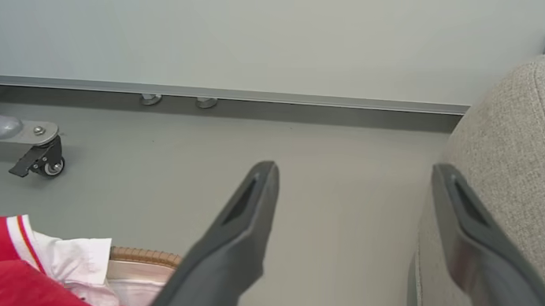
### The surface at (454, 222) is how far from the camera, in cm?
8.1 cm.

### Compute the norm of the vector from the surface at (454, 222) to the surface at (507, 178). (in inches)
6.2 in.

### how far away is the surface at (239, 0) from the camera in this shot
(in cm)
53.3 cm.

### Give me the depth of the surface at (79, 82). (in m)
0.708 m.

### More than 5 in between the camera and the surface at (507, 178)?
Yes.

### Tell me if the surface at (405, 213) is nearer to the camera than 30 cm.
No.

